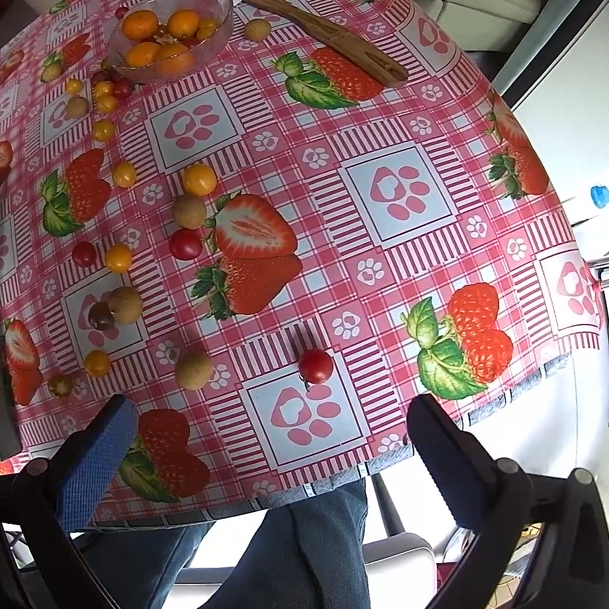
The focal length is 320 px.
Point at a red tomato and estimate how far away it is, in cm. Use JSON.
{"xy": [316, 365], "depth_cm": 20.0}
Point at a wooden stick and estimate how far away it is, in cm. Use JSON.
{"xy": [330, 33], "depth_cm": 21.6}
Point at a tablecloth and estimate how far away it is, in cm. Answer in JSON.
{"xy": [383, 123], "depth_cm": 21.8}
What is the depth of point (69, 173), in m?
0.25
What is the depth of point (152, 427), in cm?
22.8
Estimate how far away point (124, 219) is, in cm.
23.8
